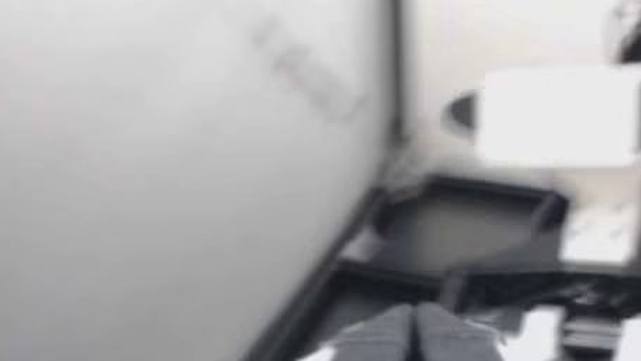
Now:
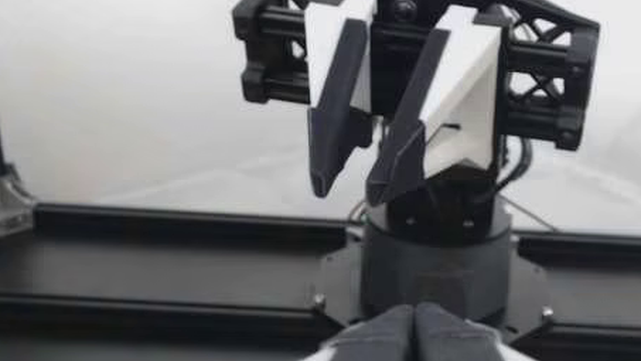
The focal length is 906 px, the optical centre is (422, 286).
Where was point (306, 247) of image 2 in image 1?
out of view
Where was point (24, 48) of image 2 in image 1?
[430, 26]
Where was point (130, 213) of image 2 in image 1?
[511, 187]
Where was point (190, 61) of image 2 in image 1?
[583, 40]
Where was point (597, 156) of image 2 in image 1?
out of view
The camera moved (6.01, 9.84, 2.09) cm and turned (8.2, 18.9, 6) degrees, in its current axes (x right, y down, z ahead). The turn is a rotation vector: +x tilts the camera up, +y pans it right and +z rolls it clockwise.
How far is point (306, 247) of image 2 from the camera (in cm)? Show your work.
Same point in image 1: out of view, so can't triangulate
Depth by eye ~ 79.0 cm
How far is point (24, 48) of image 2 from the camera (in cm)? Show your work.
Same point in image 1: (430, 26)
Lens distortion: small
With the camera's turn undone = (430, 26) rotated by (-8.2, -18.9, -6) degrees = (103, 169)
Parallax in y = 169 - 48 = 121 px
Pixels from centre = 169 - 286 = -117 px
Depth = (focal length * move down - pixels from centre * move ahead) / parallax = (906 * 9.84 - (-117) * 2.09) / 121 = (8915.04 - (-244.53)) / 121 = 9159.57 / 121 = 75.7 cm
